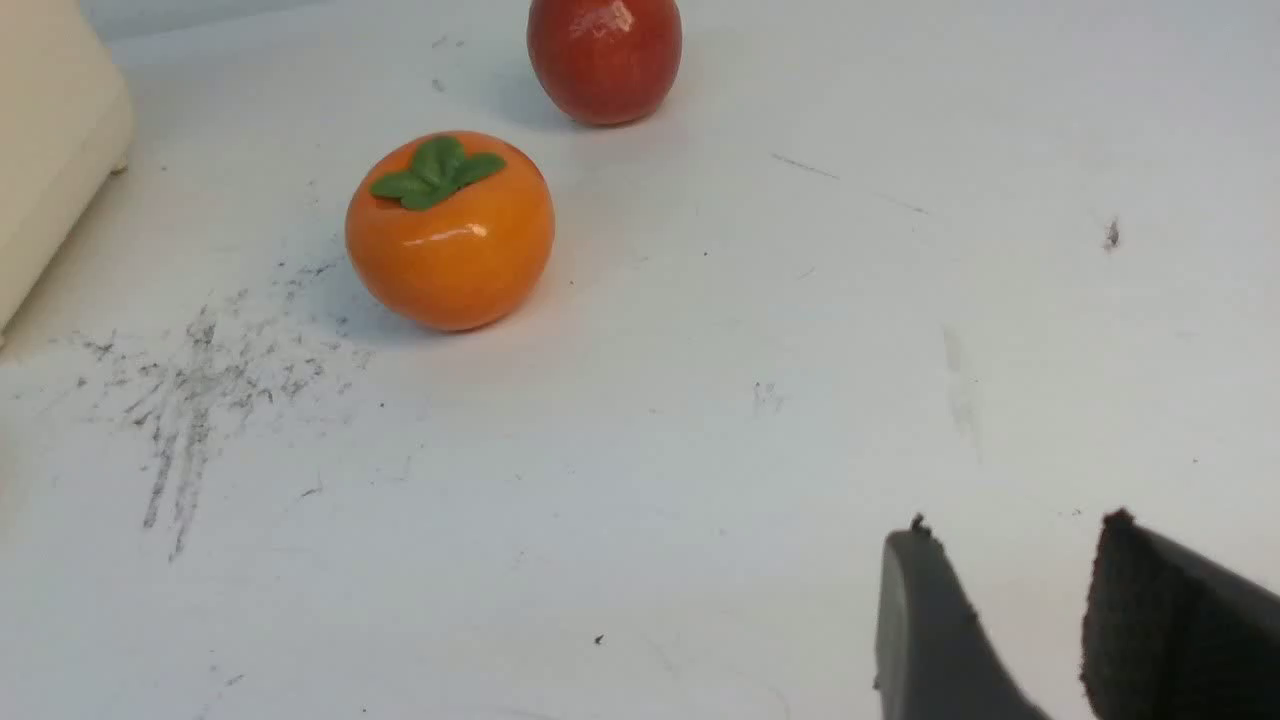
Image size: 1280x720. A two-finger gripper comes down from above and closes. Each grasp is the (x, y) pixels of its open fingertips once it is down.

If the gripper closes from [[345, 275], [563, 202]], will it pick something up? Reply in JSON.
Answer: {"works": true}

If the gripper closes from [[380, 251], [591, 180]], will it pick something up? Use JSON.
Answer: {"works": false, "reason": "finger_hits_object"}

